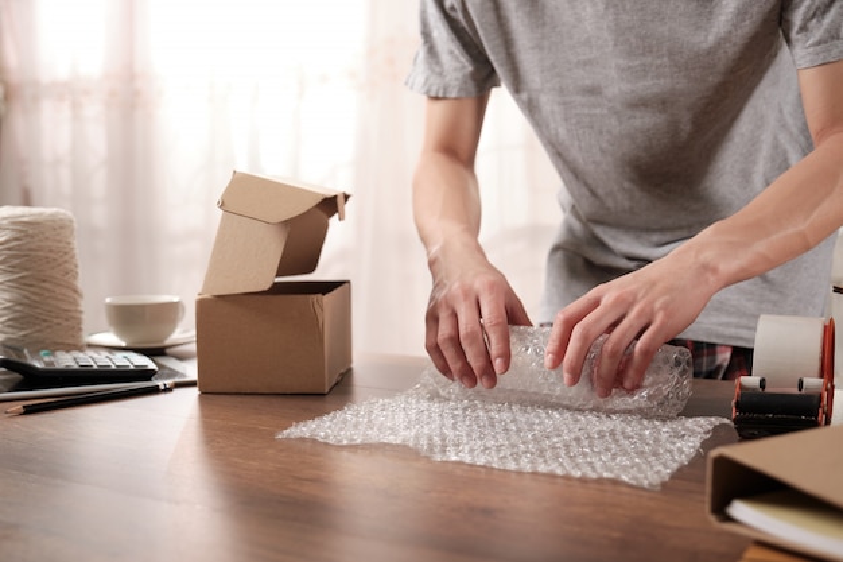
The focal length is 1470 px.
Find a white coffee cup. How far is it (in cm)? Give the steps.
Position in the image: (143, 317)
Endpoints: (108, 318), (183, 314)
Apparent size = √((183 - 108)² + (318 - 314)²) = 75 px
Real size ≈ 8.6 cm
Distance = focal length × real size / apparent size = 1470 × 8.6 / 75 = 168.6 cm
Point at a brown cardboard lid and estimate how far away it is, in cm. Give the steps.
Position in the image: (268, 232)
Endpoints: (201, 291), (329, 189)
Apparent size = √((329 - 201)² + (291 - 189)²) = 164 px
Real size ≈ 15.8 cm
Distance = focal length × real size / apparent size = 1470 × 15.8 / 164 = 141.6 cm
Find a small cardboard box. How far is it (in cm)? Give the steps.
Position in the image: (264, 303)
Endpoints: (270, 392), (275, 179)
Apparent size = √((275 - 270)² + (392 - 179)²) = 213 px
Real size ≈ 20.6 cm
Distance = focal length × real size / apparent size = 1470 × 20.6 / 213 = 142.2 cm
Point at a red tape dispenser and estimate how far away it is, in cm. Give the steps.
Position in the image: (787, 378)
Endpoints: (758, 437), (814, 318)
Apparent size = √((814 - 758)² + (437 - 318)²) = 132 px
Real size ≈ 11.2 cm
Distance = focal length × real size / apparent size = 1470 × 11.2 / 132 = 124.7 cm
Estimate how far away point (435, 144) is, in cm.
179.3
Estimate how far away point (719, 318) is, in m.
1.696
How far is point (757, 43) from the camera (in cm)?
160.0
